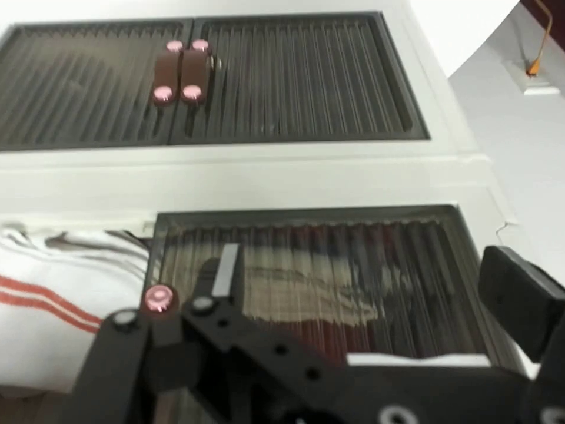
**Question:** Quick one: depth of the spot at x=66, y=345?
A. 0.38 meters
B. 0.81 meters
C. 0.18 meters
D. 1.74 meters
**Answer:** A. 0.38 meters

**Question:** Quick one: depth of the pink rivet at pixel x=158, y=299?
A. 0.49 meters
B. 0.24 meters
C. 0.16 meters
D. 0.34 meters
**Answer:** B. 0.24 meters

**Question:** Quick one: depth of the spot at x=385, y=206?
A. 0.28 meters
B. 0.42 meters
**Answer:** A. 0.28 meters

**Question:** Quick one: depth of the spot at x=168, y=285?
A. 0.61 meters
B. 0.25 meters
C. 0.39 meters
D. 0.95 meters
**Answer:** B. 0.25 meters

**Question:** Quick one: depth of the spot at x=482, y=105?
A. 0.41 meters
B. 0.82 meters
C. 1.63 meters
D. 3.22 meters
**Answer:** B. 0.82 meters

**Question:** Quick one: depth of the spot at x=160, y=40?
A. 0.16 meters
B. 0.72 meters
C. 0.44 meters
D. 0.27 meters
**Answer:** C. 0.44 meters

